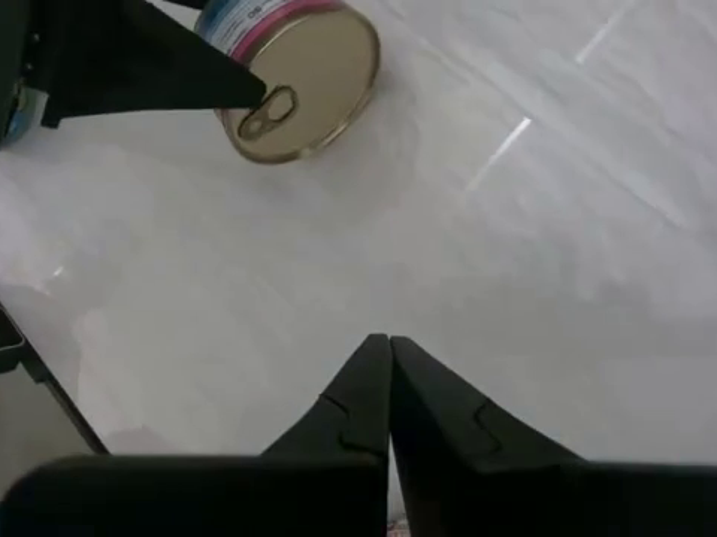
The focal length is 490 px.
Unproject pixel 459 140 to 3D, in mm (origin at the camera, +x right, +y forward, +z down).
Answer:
(52, 250, -66)

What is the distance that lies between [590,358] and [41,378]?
1.224ft

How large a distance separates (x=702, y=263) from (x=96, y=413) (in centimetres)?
37.4

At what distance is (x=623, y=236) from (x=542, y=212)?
1.46 inches

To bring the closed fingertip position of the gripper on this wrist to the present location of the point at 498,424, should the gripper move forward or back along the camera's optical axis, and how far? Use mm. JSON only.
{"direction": "back", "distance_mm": 43}

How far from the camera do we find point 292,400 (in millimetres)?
284

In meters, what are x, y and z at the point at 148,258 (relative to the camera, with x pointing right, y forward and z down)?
(-0.140, 0.318, -0.006)

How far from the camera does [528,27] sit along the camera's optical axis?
0.780 ft

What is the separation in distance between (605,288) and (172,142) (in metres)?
0.267

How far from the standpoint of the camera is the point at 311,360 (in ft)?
0.916

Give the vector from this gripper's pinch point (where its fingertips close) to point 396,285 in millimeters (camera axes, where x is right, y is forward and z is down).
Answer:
(13, 152, -10)

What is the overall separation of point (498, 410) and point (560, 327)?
7.14 inches

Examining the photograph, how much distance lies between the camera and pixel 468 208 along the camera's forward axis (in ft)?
0.816

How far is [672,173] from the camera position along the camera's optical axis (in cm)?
21.8

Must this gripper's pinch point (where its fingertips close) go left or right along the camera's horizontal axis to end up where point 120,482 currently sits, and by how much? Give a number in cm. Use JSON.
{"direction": "left", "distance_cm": 2.5}

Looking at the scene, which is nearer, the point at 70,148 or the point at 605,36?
the point at 605,36

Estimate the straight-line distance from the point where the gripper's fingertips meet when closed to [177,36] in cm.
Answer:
13.5

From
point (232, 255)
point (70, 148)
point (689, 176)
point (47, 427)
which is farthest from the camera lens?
point (47, 427)

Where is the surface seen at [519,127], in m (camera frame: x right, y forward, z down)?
(0.079, 0.240, -0.070)

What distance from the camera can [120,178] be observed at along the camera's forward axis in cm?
32.6

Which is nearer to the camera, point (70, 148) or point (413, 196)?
point (413, 196)

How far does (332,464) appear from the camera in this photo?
3.5cm

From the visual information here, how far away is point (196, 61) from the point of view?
17.6 cm

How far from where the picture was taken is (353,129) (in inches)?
10.59

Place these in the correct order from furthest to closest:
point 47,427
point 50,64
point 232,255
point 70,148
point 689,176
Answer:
point 47,427 → point 70,148 → point 232,255 → point 689,176 → point 50,64

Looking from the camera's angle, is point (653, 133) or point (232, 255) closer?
point (653, 133)

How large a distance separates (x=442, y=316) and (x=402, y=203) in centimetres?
6.4
